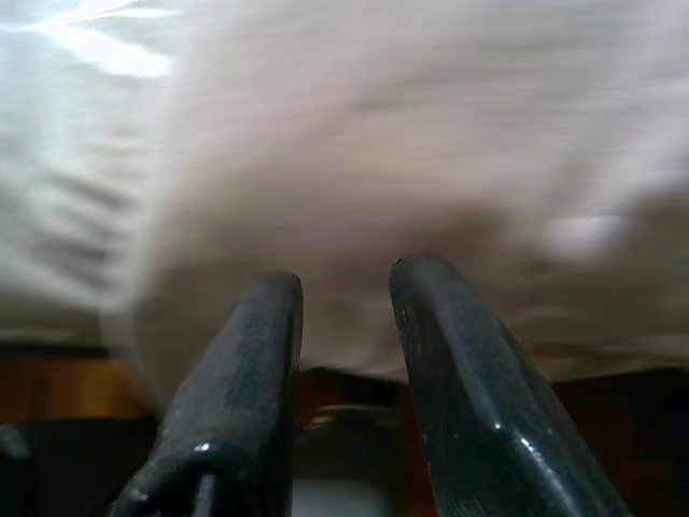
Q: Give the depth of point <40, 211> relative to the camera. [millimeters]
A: 213 mm.
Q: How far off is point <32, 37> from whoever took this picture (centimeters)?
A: 22.0 cm.
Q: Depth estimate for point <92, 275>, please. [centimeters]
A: 21.9 cm.
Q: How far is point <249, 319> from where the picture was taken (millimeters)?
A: 70 mm.
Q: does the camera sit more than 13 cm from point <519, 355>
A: No.
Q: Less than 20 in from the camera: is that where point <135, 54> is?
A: Yes.
